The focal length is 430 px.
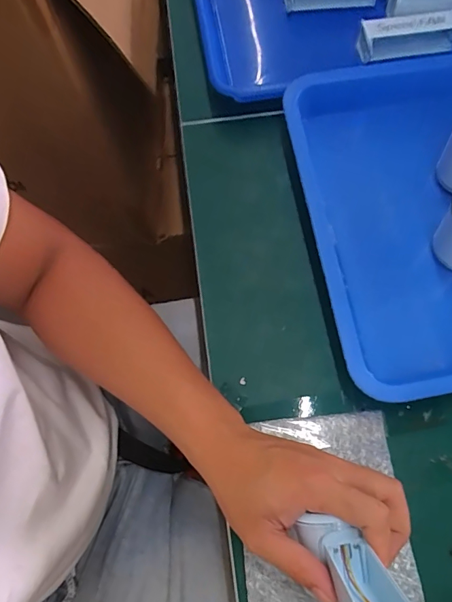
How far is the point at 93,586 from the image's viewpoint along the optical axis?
41.5 centimetres

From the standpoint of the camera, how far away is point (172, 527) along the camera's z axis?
0.454 metres

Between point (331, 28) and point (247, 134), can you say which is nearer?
point (247, 134)

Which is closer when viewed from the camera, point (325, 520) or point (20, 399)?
point (325, 520)

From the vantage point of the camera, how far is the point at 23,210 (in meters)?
0.359

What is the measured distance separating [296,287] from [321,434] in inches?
5.24

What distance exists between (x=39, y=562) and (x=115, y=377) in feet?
0.469

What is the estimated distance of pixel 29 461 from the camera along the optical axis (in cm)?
31.5

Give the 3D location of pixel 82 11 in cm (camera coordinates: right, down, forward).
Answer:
(-13.0, -26.9, 49.1)

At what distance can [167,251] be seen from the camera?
81.8cm

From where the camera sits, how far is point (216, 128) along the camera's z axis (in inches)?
19.24

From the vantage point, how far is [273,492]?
0.805ft

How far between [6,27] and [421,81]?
407mm

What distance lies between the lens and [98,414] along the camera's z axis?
41.7 cm

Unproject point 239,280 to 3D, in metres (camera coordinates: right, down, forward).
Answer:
(0.016, -0.014, 0.400)

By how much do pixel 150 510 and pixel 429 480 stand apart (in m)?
0.305

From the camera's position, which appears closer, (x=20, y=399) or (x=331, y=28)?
(x=20, y=399)

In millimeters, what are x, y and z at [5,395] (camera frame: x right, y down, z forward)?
(-143, 67, 299)

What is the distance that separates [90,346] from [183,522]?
25.4 centimetres

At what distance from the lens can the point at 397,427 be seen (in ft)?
1.058

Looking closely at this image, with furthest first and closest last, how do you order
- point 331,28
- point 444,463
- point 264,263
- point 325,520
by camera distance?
point 331,28 → point 264,263 → point 444,463 → point 325,520

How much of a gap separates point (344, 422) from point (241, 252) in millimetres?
184

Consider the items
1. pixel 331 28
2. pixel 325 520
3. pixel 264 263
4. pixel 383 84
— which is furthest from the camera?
pixel 331 28
